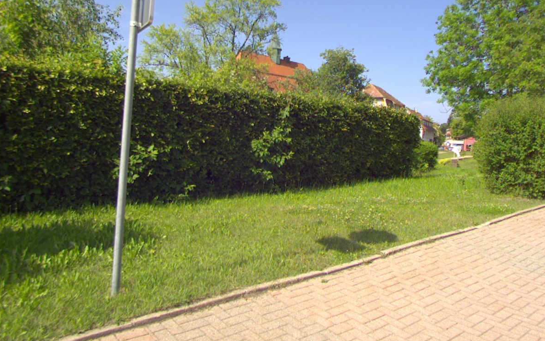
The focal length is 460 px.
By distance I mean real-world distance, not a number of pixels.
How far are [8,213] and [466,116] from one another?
25.0m

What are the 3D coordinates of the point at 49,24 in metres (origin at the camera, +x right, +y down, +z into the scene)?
(-5.18, -3.26, 10.18)

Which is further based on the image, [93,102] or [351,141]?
[351,141]

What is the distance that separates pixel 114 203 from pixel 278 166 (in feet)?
13.6

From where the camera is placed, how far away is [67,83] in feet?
21.6

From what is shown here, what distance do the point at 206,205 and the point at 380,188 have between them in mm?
4840

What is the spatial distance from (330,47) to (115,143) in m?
24.8

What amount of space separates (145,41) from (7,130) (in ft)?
110

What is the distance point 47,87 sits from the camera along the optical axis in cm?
650

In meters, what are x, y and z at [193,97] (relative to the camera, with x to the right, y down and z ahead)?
(-1.42, -1.26, 8.10)

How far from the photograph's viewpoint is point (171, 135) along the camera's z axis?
8.05m

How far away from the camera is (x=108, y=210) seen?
674cm

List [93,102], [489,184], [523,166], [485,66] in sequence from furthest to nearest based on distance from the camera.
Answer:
1. [485,66]
2. [489,184]
3. [523,166]
4. [93,102]

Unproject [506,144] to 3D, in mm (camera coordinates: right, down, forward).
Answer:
(5046, -544, 10070)

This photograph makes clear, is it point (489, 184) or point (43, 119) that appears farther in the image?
point (489, 184)

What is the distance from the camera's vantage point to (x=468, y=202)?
8.67 m

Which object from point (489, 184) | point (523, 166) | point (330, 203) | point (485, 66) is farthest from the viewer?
point (485, 66)

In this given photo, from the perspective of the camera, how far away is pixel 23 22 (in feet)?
30.0

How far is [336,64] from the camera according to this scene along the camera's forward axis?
96.1 feet

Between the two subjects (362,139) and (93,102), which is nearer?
(93,102)

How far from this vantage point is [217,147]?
8772 mm

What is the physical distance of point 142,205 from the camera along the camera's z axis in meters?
7.32

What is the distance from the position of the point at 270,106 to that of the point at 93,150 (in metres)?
4.01
